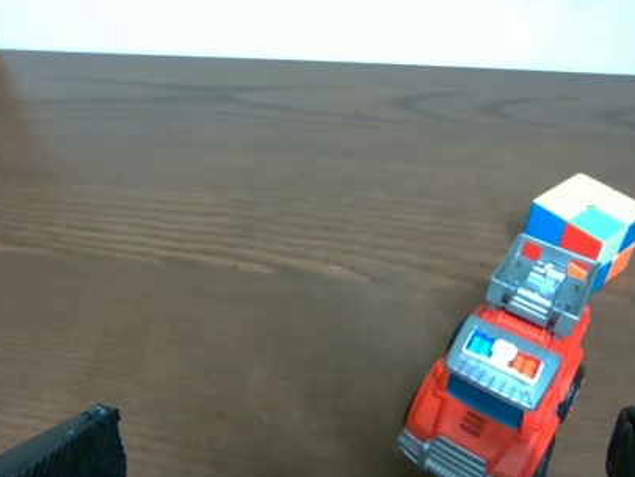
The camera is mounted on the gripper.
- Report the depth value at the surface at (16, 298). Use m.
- 0.336 m
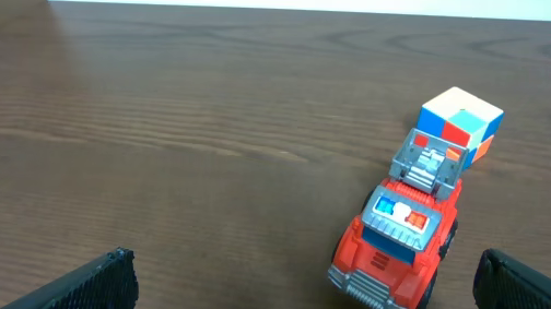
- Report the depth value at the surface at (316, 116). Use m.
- 0.374 m
